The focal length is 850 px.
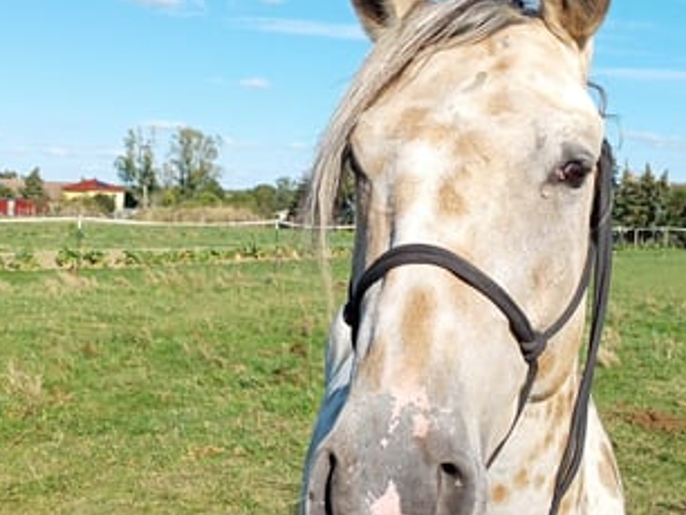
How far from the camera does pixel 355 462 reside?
1415 millimetres

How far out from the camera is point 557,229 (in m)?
1.72

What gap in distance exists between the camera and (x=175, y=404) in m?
11.2

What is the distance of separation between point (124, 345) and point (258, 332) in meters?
2.59

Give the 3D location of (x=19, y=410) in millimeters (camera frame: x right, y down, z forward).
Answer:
(-3854, 1851, 10781)

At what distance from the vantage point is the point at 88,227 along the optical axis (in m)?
42.5

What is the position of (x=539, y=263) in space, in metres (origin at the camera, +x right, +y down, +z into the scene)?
(0.40, 0.01, 1.69)

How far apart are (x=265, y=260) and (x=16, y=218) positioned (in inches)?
661

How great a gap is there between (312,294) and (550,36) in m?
16.2

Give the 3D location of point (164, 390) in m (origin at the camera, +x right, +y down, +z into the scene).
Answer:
(-2.35, 1.80, 11.84)

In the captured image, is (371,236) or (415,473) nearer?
(415,473)

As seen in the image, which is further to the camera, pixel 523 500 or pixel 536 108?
pixel 523 500

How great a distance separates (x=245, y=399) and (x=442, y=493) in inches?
400

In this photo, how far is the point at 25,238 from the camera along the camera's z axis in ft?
114

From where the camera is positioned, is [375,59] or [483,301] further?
[375,59]

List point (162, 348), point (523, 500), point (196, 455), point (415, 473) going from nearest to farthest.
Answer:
point (415, 473), point (523, 500), point (196, 455), point (162, 348)

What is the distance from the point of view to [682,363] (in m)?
13.5

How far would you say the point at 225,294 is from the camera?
21552 mm

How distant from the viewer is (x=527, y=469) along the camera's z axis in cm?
210

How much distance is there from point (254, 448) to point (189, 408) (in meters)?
1.89

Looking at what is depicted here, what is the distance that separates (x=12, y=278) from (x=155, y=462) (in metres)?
15.2

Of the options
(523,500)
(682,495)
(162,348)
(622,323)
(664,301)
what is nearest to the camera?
(523,500)

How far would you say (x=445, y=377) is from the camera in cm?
150
